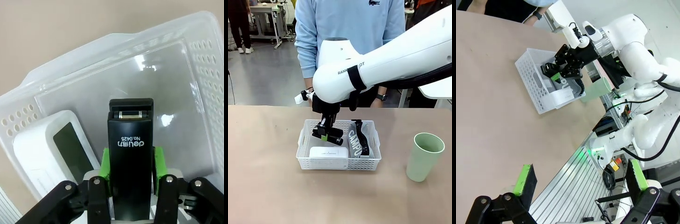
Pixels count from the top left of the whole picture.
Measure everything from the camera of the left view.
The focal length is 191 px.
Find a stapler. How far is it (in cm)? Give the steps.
Pixel: (131, 151)
Opposite edges: (110, 159), (152, 159)
Apparent size = 152 − 110 = 42 px
Physical size ≈ 2.7 cm
Depth = focal length × physical size ÷ apparent size = 191 × 2.7 ÷ 42 = 12.3 cm
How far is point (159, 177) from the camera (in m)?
0.117
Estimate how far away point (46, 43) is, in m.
0.207
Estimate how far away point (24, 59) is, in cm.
21.5
